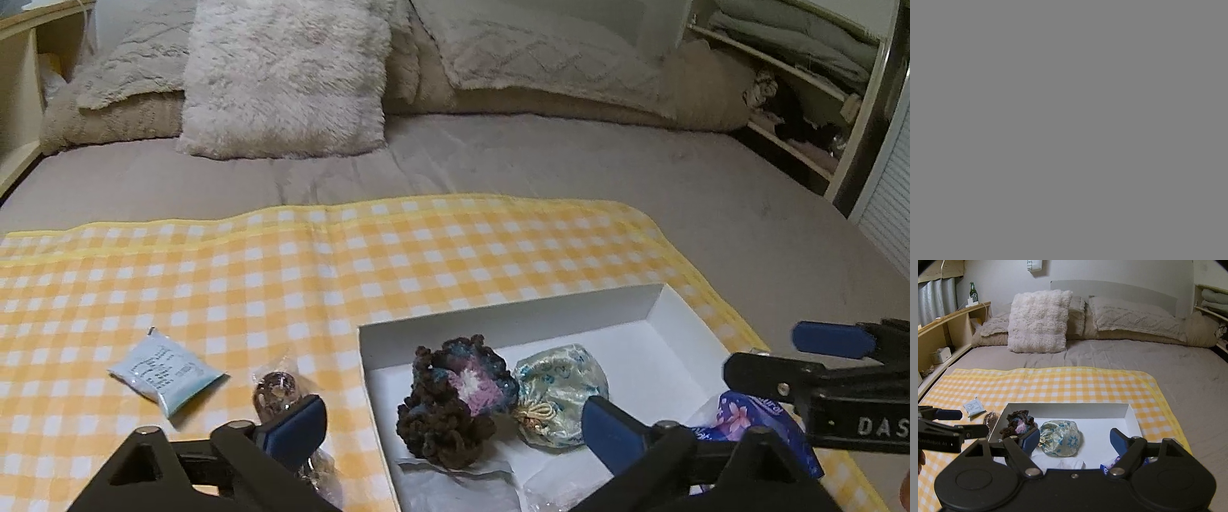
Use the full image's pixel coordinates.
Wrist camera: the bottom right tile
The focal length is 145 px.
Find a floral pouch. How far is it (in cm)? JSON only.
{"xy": [1060, 437], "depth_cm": 28.1}
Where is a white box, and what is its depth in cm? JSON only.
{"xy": [1132, 417], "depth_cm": 32.0}
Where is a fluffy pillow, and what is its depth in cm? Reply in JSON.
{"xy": [1038, 322], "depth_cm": 65.0}
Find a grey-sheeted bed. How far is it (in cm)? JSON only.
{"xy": [1112, 361], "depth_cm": 62.6}
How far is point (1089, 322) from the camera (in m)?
0.815
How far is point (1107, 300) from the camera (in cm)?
86.4
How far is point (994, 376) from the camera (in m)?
0.554
